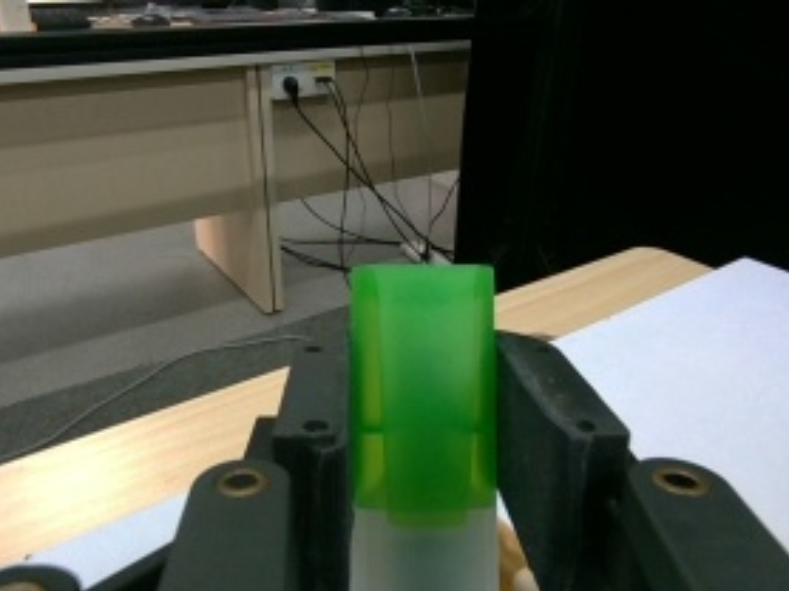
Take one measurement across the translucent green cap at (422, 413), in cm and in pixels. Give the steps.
Physical size ~ 3.8 cm
Edges: (422, 268), (422, 521)
Size in pixels = 521 - 268 = 253 px
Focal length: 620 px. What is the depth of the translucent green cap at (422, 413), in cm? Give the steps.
Depth = focal length * physical size / size in pixels = 620 * 3.8 / 253 = 9.3 cm
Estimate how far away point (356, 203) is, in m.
2.376
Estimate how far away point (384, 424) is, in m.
0.094
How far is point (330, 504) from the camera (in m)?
0.075
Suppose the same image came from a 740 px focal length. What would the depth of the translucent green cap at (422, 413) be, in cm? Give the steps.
Depth = focal length * physical size / size in pixels = 740 * 3.8 / 253 = 11.1 cm
